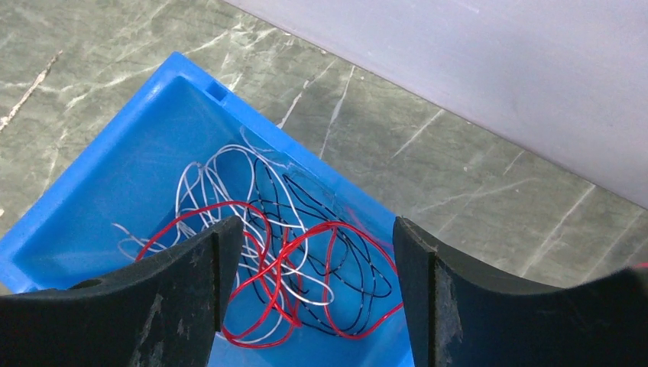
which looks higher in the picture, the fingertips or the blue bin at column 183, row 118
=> The blue bin at column 183, row 118.
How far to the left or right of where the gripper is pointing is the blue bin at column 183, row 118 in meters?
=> 0.089m to the left.
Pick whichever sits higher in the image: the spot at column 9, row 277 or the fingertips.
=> The fingertips.
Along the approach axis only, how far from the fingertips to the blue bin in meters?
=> Around 0.086m.
